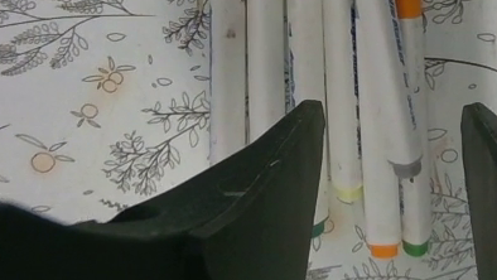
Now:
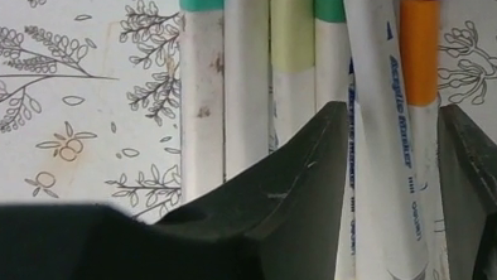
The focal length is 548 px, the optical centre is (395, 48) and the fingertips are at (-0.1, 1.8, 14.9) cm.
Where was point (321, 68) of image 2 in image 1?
out of view
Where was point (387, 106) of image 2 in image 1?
[382, 12]
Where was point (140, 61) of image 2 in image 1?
out of view
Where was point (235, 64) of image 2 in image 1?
out of view
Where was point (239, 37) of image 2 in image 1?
out of view
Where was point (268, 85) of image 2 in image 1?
[283, 11]
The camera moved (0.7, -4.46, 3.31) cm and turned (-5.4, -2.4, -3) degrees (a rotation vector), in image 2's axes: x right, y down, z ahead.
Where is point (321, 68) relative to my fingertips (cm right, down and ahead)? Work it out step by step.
Match in image 1: out of view, so can't triangulate
Estimated depth ≈ 15.5 cm
Right of the camera = (x - centre x) × depth / focal length = (321 - 395) × 15.5 / 548 = -2.1 cm
Down from the camera = (y - centre y) × depth / focal length = (68 - 48) × 15.5 / 548 = 0.6 cm
From the fingertips = (right, down, depth) - fingertips = (-2.1, 0.6, 15.5) - (-0.1, 1.8, 14.9) = (-2.0, -1.2, 0.6) cm
Would the fingertips close on that exact spot? maybe
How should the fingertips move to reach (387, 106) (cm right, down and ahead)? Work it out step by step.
Match in image 1: (382, 12)
Lens distortion: small
Without the rotation = (382, 12) rotated by (5.4, 2.4, 3) degrees = (408, -40)
Disparity in y = -40 - 106 = -146 px
Pixels from centre = -40 - 48 = -88 px
Depth = (focal length × move down - pixels from centre × move ahead) / disparity = (548 × (-4.46) - (-88) × 3.31) / (-146) = (-2444.08 - (-291.28)) / (-146) = -2152.8 / (-146) = 14.7 cm
Right of the camera = (x - centre x) × depth / focal length = (387 - 395) × 14.7 / 548 = -0.2 cm
Down from the camera = (y - centre y) × depth / focal length = (106 - 48) × 14.7 / 548 = 1.6 cm
From the fingertips = (right, down, depth) - fingertips = (-0.2, 1.6, 14.7) - (-0.1, 1.8, 14.9) = (-0.1, -0.2, -0.2) cm
Would the fingertips close on that exact spot? yes
